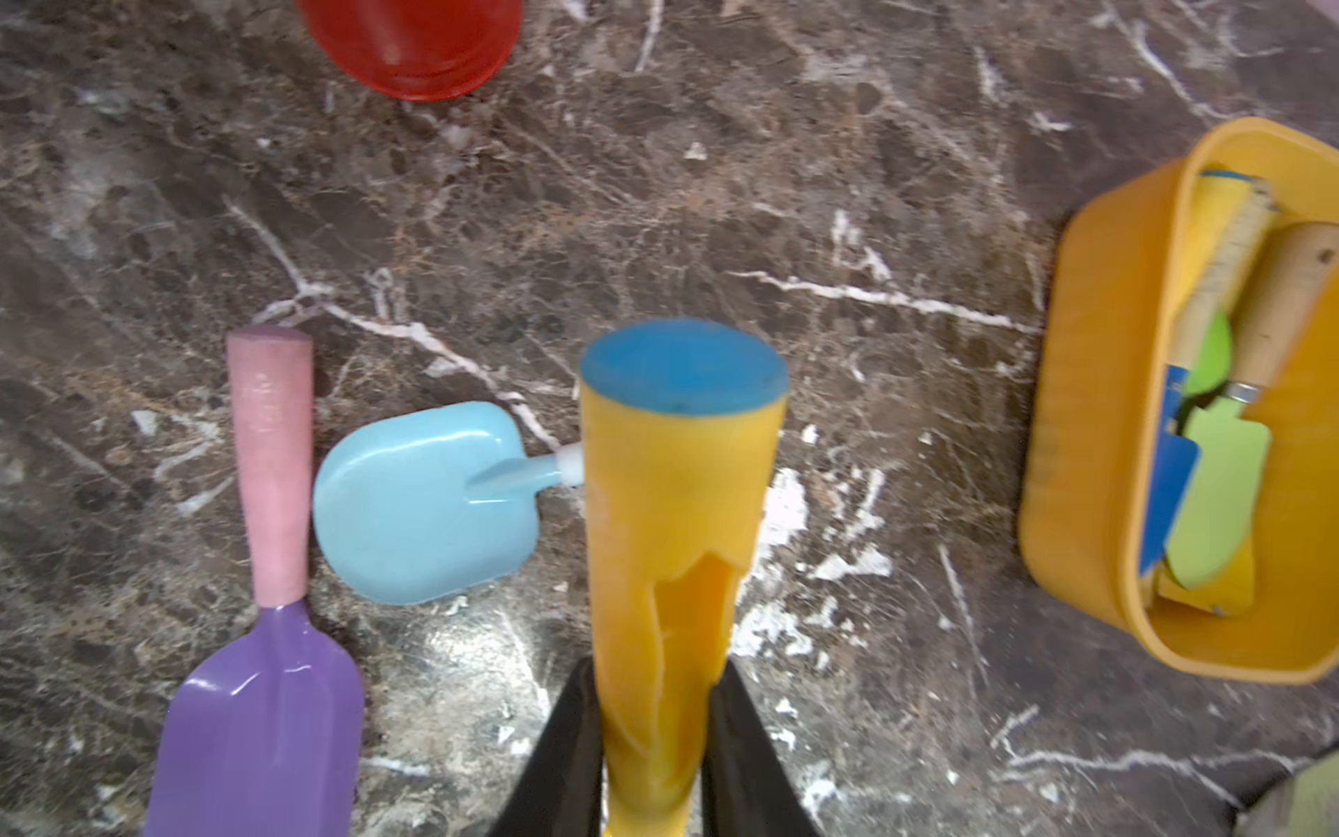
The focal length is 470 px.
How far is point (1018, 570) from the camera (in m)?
0.276
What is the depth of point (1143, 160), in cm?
29.0
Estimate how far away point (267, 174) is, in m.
0.197
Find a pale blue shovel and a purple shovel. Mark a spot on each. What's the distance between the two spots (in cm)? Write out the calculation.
Pale blue shovel: at (425, 515), depth ≈ 20.1 cm
Purple shovel: at (262, 734), depth ≈ 18.7 cm
Offset across the image ≈ 9.8 cm
Depth offset = 20.1 - 18.7 = 1.4 cm
Distance = √(offset across the image² + depth offset²) = √(9.8² + 1.4²) = 9.9 cm
